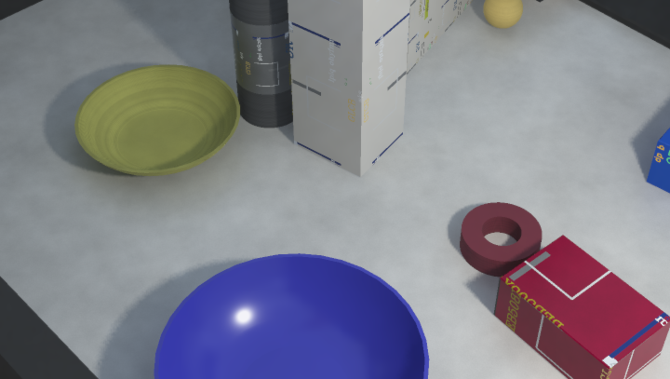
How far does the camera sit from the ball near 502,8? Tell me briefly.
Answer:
It's 1039 millimetres away.
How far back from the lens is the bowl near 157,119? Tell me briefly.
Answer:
965 millimetres, roughly.
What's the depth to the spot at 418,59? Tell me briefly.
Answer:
It's roughly 1026 millimetres from the lens.
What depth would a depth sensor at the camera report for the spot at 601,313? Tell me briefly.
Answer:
Around 752 millimetres.
